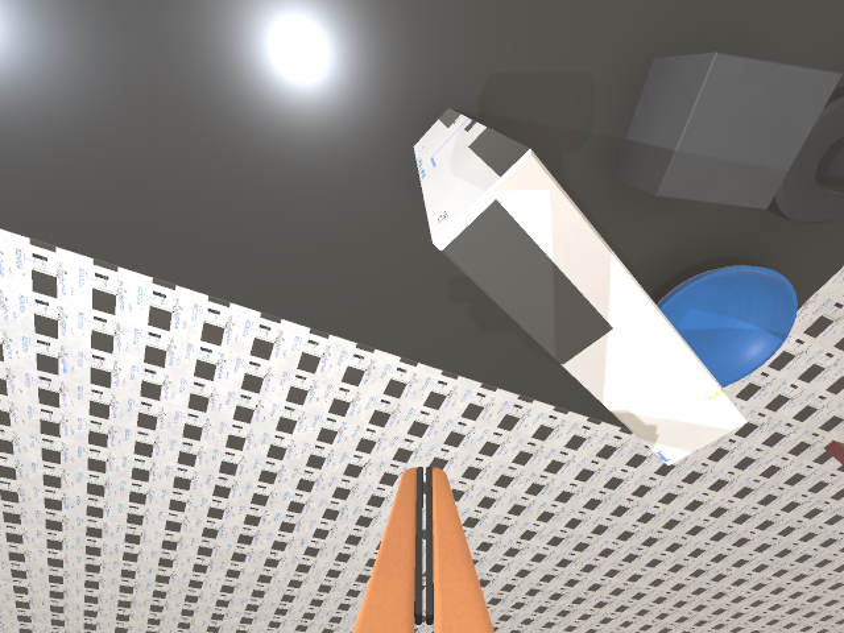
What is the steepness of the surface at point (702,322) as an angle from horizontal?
approx. 0 degrees
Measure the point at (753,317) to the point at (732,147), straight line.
approx. 18.9 cm
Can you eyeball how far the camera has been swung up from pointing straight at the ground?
approx. 31 degrees
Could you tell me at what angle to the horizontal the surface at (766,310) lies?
approx. 47 degrees
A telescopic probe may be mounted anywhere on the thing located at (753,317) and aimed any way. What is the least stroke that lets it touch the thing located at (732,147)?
approx. 5.4 cm
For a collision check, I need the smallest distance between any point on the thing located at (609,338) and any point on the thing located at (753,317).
approx. 8.6 cm
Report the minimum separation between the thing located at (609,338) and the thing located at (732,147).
approx. 5.3 cm
